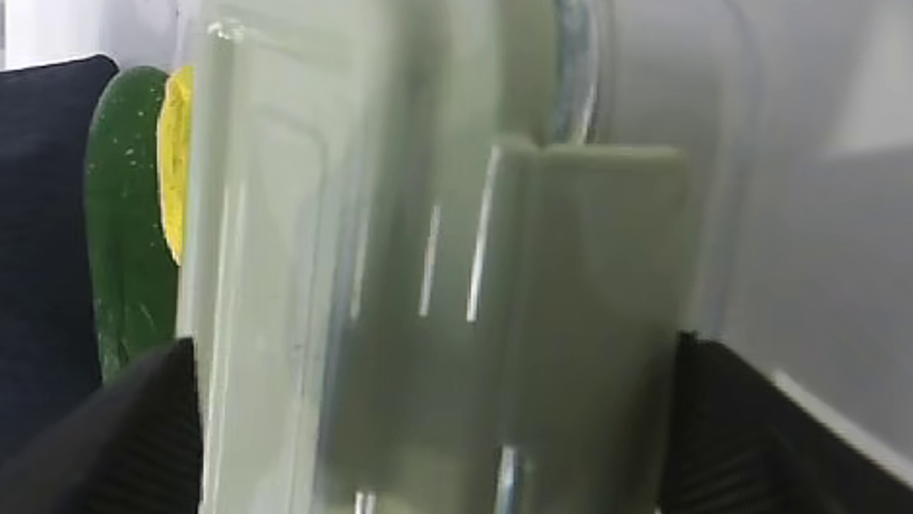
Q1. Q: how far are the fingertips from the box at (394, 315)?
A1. Around 0.018 m

